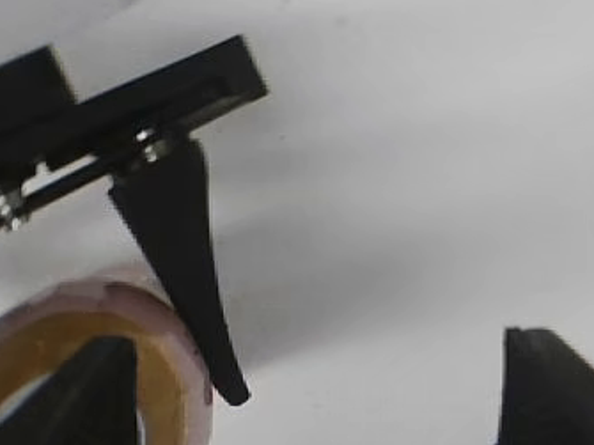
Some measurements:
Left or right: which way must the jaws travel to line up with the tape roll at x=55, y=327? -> Left.
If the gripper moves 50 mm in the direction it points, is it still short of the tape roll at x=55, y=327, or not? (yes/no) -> Yes.
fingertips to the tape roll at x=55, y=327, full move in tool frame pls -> 65 mm to the left, 41 mm down, 86 mm forward.
